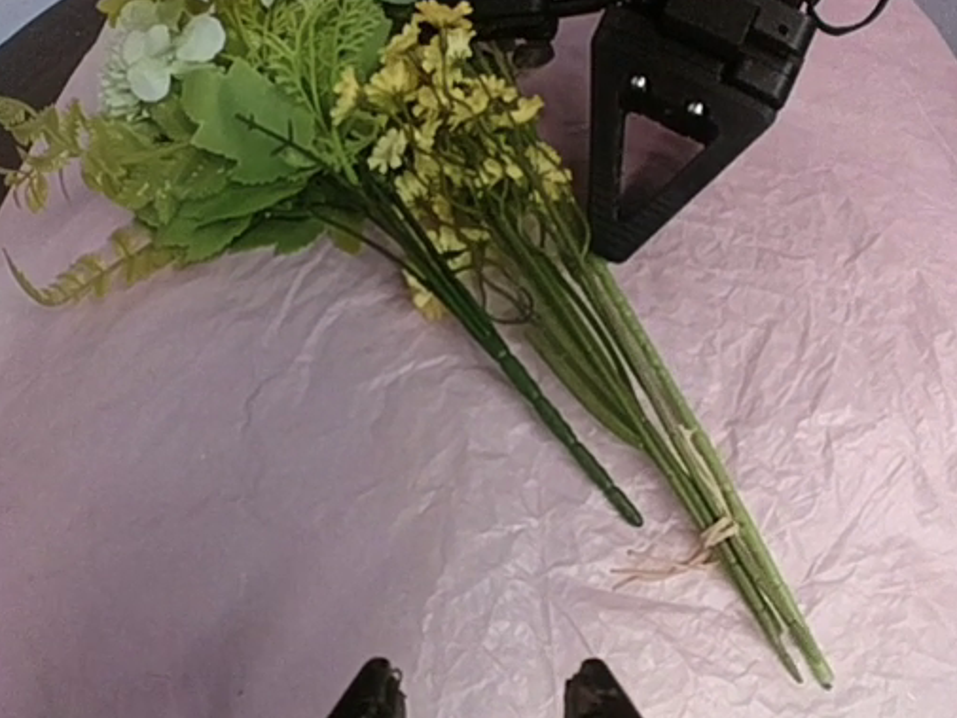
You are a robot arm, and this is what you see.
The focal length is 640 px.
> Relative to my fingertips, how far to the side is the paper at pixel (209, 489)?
left 0.094 m
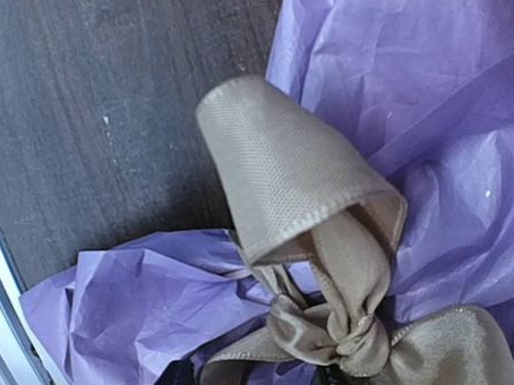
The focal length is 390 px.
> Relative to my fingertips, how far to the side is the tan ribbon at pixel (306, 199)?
right 0.009 m
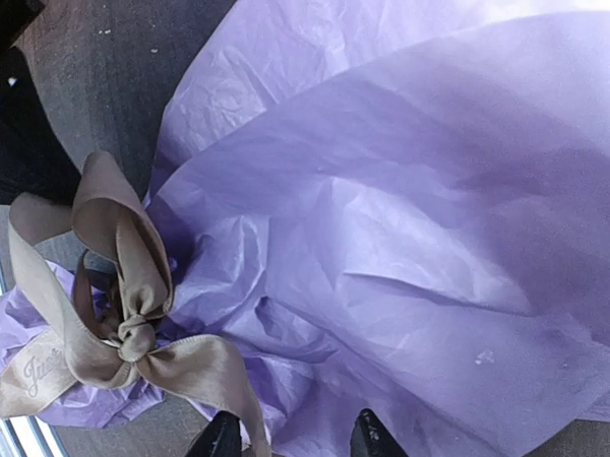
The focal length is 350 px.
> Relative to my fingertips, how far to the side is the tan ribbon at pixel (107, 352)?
left 0.064 m
